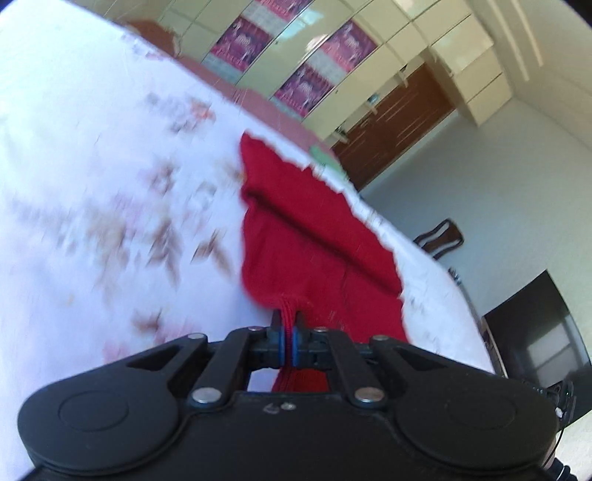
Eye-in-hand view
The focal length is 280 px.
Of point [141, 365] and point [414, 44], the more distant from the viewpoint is point [414, 44].
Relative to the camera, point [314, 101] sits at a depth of 2.295 m.
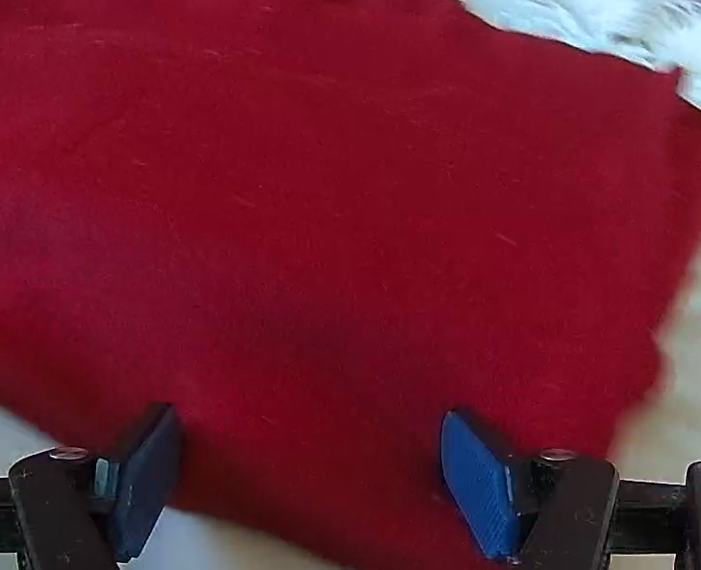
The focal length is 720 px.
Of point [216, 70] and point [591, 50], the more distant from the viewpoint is point [591, 50].
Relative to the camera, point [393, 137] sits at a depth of 0.222 m.
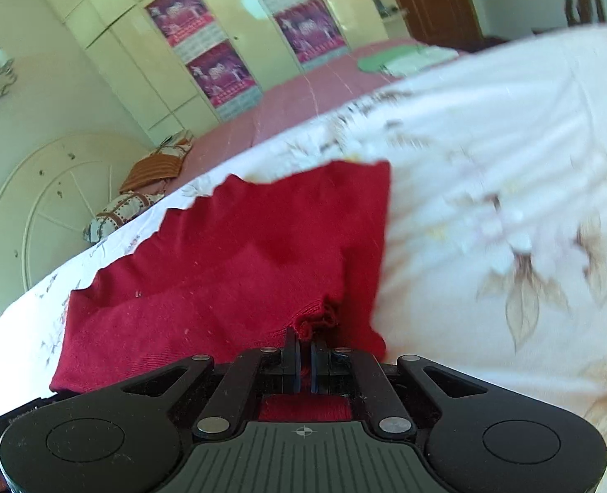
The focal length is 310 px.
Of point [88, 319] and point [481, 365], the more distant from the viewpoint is point [88, 319].
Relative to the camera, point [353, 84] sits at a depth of 1.145 m.
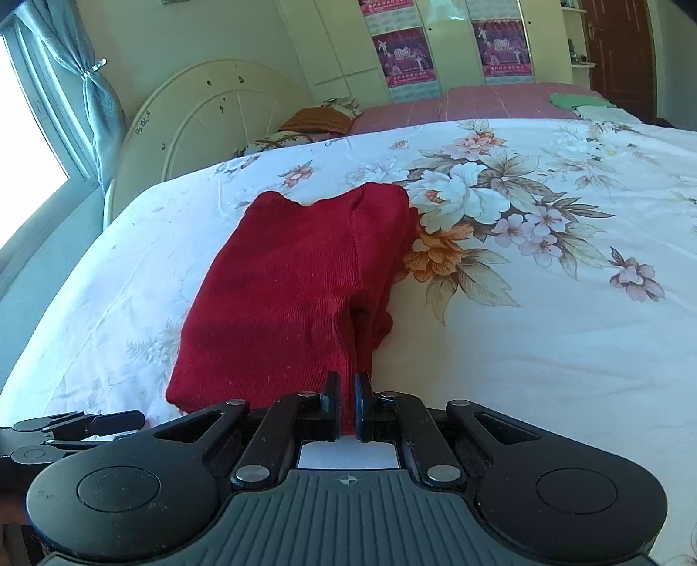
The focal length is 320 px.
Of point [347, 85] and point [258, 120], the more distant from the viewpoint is point [347, 85].
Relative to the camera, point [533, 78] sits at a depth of 1.627 m.
